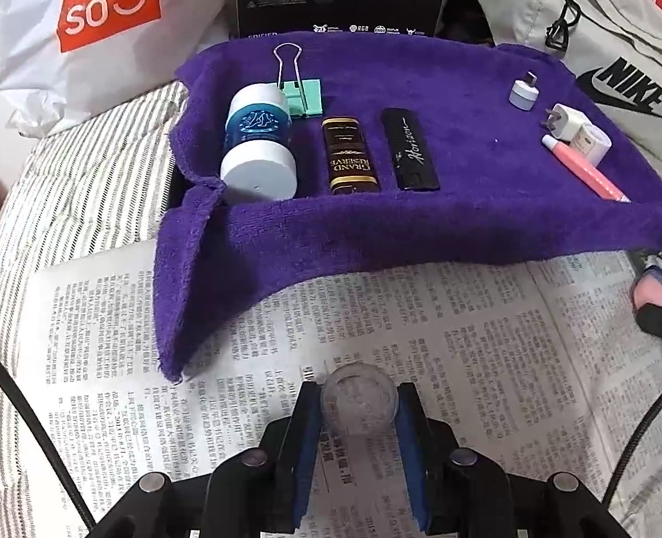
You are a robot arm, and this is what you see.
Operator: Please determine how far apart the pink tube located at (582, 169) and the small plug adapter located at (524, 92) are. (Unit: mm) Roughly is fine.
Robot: Approximately 90 mm.
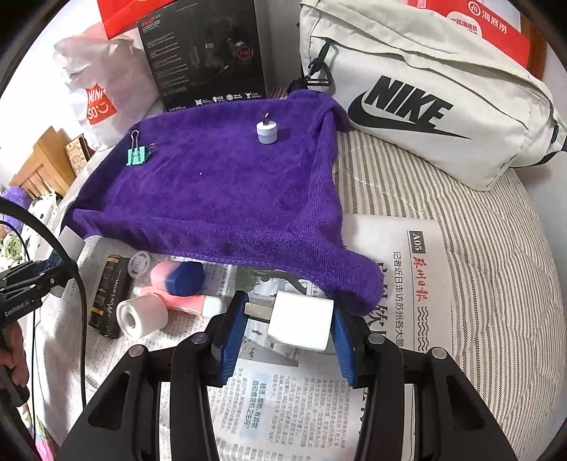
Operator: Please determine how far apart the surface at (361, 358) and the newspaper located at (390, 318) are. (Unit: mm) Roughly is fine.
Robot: Approximately 83 mm.
